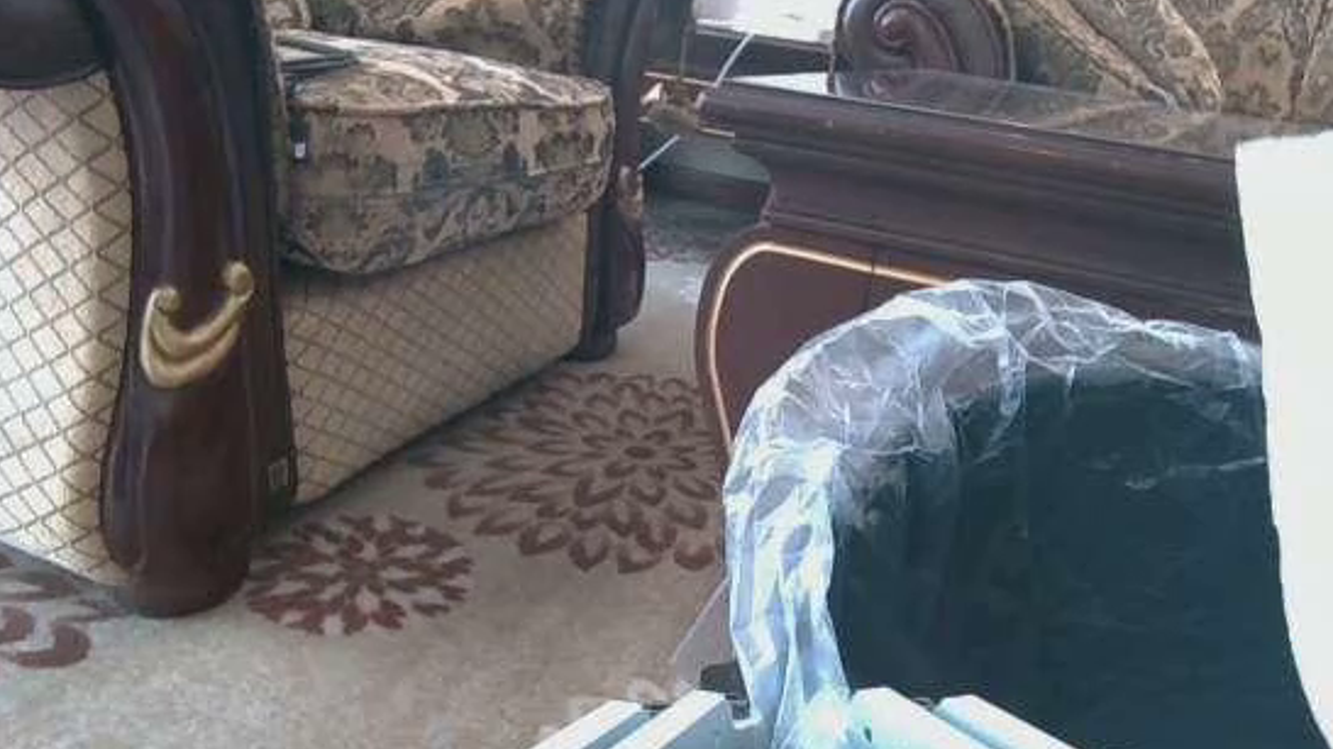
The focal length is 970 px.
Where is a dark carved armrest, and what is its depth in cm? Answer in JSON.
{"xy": [914, 13], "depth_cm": 171.4}
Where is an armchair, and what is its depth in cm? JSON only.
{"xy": [223, 276], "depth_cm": 79.5}
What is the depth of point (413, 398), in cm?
113.5
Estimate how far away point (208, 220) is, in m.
0.769
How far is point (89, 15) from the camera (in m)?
0.655
